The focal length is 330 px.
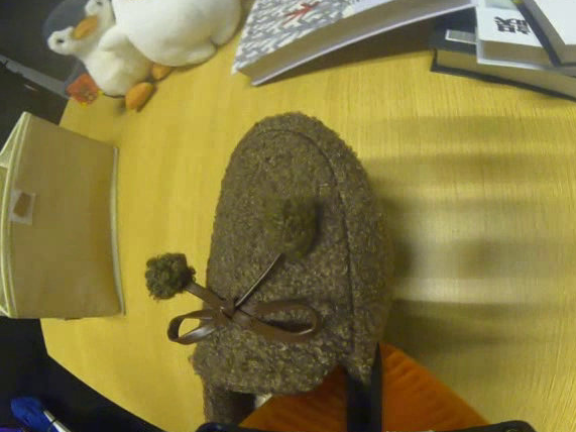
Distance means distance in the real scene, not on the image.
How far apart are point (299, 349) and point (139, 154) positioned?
39.5 centimetres

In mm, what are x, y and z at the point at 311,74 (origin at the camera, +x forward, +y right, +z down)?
(302, 16, -161)

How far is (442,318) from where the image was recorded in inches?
8.48

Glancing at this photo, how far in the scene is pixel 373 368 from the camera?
0.111 meters

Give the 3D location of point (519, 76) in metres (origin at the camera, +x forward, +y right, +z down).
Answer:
(0.191, 0.173, -0.131)

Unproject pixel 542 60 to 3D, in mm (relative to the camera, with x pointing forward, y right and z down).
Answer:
(154, 166, -129)

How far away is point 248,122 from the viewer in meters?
0.328

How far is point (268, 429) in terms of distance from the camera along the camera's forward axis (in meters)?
0.079

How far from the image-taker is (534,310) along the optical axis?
0.182 meters

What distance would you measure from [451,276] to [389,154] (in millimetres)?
120

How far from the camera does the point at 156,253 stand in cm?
36.8

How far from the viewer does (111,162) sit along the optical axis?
17.32 inches

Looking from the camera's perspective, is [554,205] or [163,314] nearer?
[554,205]

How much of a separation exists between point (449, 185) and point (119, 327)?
0.454m

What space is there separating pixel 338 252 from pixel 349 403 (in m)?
0.063

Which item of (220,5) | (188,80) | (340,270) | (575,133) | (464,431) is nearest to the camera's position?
(464,431)

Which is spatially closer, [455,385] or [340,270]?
[340,270]

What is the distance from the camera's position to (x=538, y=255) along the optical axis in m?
0.187

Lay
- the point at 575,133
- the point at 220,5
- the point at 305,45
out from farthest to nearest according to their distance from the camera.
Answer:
the point at 220,5 → the point at 305,45 → the point at 575,133

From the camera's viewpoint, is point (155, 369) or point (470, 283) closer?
point (470, 283)

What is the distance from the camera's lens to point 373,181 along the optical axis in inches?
10.09

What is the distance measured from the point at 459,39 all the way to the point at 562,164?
0.457 feet
